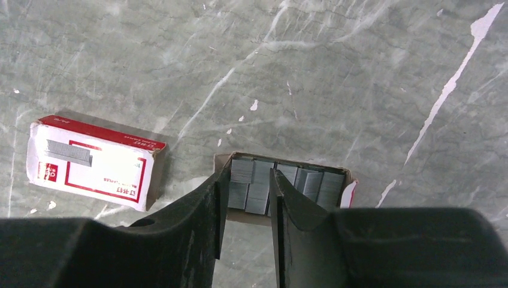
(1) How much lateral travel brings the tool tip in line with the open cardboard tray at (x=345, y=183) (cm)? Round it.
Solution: Right by 6 cm
